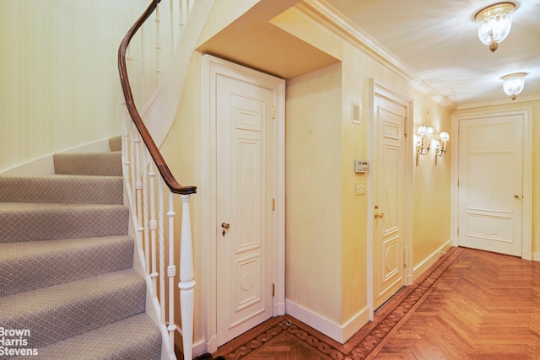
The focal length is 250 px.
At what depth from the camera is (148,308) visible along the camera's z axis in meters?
1.54

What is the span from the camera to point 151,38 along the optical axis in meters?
3.05

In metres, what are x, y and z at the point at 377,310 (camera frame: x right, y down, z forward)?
(1.06, 1.29, 2.50)

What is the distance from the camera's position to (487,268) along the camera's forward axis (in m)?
3.59

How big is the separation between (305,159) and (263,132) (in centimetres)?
45

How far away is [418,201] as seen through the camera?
328cm

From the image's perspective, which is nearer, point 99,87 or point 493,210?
point 99,87

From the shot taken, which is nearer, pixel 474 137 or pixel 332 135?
pixel 332 135

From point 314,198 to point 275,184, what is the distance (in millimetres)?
393

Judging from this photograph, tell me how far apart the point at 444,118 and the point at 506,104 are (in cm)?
96

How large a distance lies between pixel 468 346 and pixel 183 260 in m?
2.31

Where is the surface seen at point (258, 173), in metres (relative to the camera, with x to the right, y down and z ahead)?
(-0.10, -0.06, 2.26)

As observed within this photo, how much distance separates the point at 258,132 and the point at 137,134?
96cm

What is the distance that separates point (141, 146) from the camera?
173cm

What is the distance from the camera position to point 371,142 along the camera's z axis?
7.76 ft

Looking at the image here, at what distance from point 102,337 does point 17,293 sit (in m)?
0.52

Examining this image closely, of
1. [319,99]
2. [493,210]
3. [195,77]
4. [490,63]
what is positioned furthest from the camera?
[493,210]

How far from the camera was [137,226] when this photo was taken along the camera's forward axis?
5.63 feet

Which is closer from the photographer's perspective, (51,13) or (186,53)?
(186,53)

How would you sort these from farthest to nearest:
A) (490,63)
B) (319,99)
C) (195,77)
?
1. (490,63)
2. (319,99)
3. (195,77)

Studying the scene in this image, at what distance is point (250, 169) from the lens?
2.19 meters

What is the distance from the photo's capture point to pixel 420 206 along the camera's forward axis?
3.37m

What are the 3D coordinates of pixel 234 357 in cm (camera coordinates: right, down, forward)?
(-27, 131, 188)
